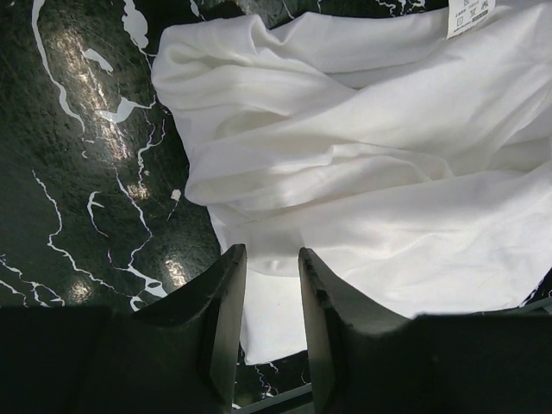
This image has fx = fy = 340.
The gap between the jaw tips and the white cloth near (384, 146) is about 0.078 metres.
To grasp the small printed care label near (470, 17), the jaws have to slide right.
To be level with the small printed care label near (470, 17), the gripper must still advance 0.076 metres.
